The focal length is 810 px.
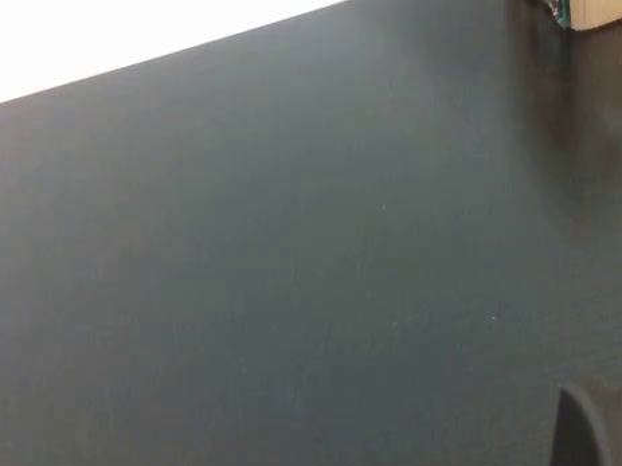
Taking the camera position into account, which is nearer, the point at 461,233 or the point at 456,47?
the point at 461,233

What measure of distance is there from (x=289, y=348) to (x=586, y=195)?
143mm

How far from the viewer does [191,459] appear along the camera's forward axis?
306 mm

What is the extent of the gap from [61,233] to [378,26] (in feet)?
0.77

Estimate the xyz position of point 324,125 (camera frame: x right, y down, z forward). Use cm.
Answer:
(0.7, -6.0, 45.6)

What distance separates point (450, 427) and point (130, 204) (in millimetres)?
241

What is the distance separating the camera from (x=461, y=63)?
0.46 metres

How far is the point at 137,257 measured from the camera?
0.41m

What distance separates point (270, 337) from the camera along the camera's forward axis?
0.34 meters

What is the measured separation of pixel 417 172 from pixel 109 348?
6.63 inches

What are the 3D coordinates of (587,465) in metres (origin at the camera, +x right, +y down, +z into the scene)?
(0.032, 0.027, 0.093)

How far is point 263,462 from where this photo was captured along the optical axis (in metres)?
0.30

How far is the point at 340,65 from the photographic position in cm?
50.1

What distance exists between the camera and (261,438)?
1.000 ft

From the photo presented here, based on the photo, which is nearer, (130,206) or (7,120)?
(130,206)

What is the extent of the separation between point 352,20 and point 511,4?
0.10 m

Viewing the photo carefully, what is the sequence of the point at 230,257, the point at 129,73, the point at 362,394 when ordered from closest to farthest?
the point at 362,394
the point at 230,257
the point at 129,73

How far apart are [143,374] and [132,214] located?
12.4cm

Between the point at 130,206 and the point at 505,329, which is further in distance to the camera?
the point at 130,206

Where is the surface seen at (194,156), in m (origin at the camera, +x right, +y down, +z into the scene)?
(-0.068, -0.045, 0.474)

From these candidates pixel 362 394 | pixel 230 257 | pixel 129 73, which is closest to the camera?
pixel 362 394

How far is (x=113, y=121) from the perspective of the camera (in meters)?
0.54

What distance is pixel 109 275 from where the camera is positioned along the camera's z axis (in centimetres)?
41.0
